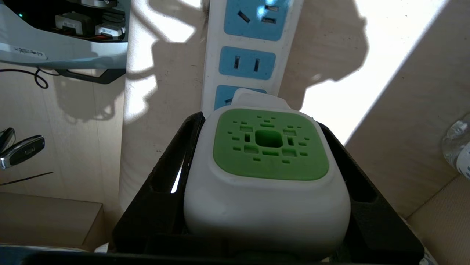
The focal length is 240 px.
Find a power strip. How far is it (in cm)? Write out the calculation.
Position in the image: (252, 25)
Opposite edges: (206, 54), (287, 61)
Size in the image = sqrt((287 - 206)**2 + (61 - 54)**2) = 81 px
Actual size ~ 5.1 cm
Depth = focal length * actual size / size in the image = 240 * 5.1 / 81 = 15.1 cm
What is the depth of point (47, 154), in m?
1.155
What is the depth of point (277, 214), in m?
0.065
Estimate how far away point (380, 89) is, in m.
0.198
